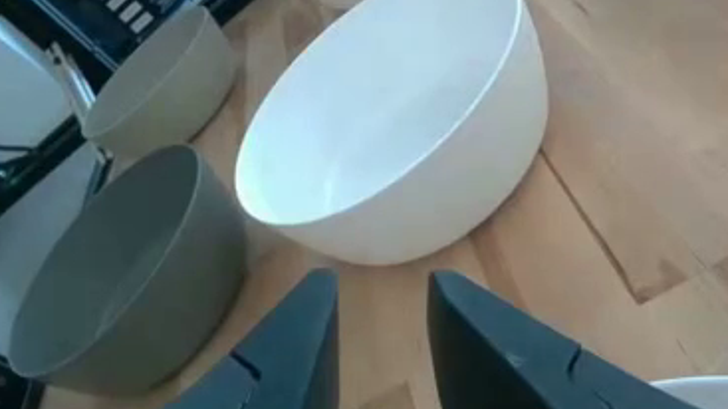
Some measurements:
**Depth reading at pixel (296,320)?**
8.3 cm.

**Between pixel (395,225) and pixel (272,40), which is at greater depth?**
That would be pixel (272,40).

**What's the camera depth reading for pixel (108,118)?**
About 61.2 cm from the camera.

